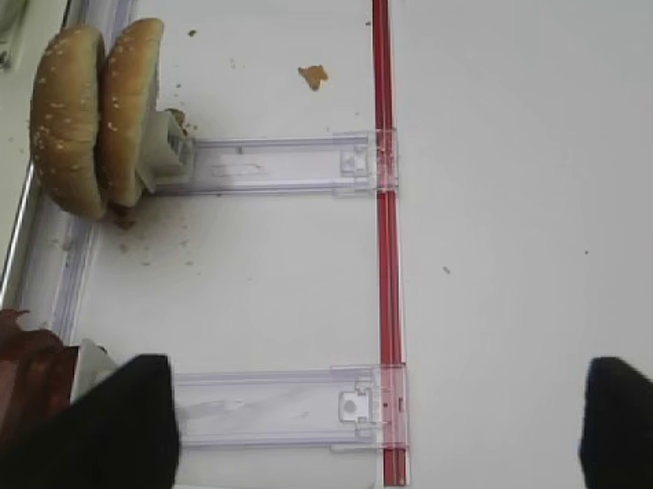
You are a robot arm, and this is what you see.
Is the gap between the fingertips and the red strip at x=386, y=201 smaller than 20 inches? Return a boolean.
true
